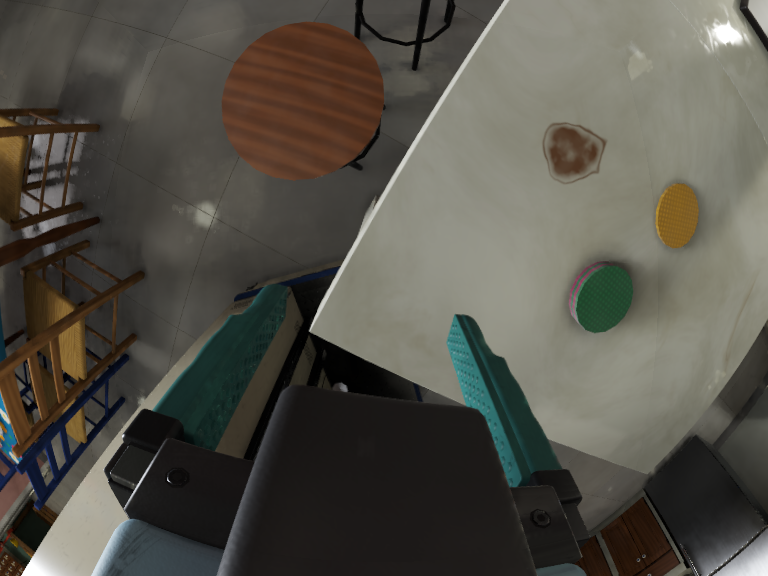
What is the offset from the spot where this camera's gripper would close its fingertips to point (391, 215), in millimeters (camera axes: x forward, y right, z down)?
(187, 15, -88)

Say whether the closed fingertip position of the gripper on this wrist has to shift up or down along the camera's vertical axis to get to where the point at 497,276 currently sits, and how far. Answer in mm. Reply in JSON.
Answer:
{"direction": "up", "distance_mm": 26}

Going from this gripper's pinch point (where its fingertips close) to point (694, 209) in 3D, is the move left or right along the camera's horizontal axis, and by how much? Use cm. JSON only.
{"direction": "right", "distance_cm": 43.4}

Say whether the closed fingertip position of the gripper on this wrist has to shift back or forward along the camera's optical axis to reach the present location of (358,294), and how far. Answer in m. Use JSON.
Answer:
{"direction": "forward", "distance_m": 0.219}

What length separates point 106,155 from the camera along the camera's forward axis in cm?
116.9

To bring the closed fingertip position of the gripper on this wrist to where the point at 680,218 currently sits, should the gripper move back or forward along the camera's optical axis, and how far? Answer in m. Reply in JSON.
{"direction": "forward", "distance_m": 0.174}

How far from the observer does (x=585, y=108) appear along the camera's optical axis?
30.7 cm

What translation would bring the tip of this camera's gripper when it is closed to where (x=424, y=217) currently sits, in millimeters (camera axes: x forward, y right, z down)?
(188, 49, -87)

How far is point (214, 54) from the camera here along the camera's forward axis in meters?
1.049

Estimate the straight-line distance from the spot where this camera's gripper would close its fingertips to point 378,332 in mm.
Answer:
239

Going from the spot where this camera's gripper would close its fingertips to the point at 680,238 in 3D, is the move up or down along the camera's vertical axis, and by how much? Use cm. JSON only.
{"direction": "up", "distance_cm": 8.1}

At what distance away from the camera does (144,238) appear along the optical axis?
1317 millimetres

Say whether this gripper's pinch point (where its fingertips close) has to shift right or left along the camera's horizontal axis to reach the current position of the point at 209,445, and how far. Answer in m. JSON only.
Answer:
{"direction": "left", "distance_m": 0.039}

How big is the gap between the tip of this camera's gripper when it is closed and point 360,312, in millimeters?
228

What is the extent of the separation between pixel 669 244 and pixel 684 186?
0.271 ft

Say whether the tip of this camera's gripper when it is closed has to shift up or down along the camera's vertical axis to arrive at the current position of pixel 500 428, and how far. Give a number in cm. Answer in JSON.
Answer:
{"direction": "down", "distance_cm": 2.8}

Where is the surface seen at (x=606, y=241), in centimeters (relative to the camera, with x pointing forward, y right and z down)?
(36.2, 27.0, -5.6)

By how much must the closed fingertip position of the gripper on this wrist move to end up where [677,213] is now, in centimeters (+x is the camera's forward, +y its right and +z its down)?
(17.2, 39.6, -11.2)

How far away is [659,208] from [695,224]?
85 millimetres

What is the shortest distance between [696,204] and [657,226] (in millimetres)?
85
